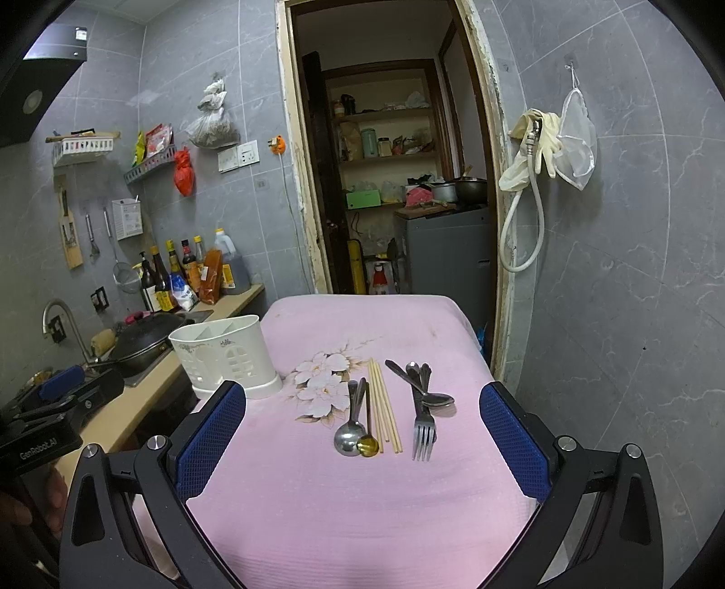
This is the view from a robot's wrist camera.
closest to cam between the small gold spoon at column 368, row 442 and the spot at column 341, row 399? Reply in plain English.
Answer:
It's the small gold spoon at column 368, row 442.
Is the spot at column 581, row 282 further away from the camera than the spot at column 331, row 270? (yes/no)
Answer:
No.
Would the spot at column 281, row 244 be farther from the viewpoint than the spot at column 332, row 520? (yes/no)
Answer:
Yes.
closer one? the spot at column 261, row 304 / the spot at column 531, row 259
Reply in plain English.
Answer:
I'd say the spot at column 531, row 259.
